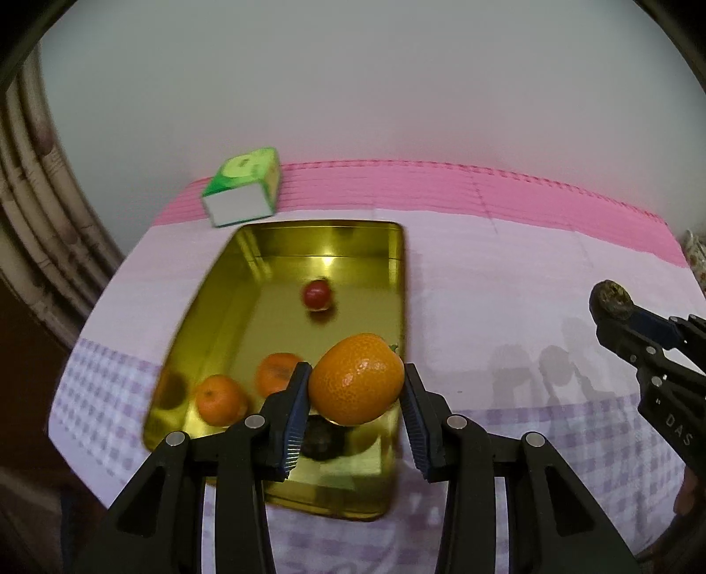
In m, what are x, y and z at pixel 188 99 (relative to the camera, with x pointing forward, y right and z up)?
(0.348, -0.326, 0.391)

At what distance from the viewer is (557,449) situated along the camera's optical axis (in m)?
0.15

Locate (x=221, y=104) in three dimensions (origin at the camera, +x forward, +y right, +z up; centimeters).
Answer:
(36.5, -24.9, 36.3)

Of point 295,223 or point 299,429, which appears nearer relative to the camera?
point 299,429

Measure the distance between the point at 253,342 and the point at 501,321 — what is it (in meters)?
0.23

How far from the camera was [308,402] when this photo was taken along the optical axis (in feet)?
0.34

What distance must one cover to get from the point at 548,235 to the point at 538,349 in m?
0.19

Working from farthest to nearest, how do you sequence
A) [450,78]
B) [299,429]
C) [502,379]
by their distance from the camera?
[450,78] > [502,379] > [299,429]

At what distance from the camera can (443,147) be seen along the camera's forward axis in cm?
40.0

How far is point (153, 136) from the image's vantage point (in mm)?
403

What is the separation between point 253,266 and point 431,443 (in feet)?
0.90

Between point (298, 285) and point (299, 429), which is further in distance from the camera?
point (298, 285)

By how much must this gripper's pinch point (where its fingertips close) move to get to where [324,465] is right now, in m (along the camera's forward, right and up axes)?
(0.035, -0.021, -0.082)

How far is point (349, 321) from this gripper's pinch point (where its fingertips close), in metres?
0.11

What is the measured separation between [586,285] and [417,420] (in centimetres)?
31.0

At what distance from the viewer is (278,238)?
0.920 feet

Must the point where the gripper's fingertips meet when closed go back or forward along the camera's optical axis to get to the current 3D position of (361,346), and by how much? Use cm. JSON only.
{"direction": "back", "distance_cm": 2.7}

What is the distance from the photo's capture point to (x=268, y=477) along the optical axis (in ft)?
0.21

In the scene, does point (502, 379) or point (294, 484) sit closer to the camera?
point (294, 484)

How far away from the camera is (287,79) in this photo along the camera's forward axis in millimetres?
333

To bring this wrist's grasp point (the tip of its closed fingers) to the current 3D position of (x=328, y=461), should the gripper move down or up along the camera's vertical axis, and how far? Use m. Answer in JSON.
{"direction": "down", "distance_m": 0.080}

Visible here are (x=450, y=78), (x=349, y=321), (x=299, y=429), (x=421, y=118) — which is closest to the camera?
(x=299, y=429)

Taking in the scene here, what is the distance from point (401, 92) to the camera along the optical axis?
337 millimetres

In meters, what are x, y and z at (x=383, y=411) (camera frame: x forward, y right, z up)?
(0.099, 0.011, -0.044)

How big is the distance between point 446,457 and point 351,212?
325 millimetres

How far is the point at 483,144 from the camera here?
1.240ft

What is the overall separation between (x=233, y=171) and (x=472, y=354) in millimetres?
381
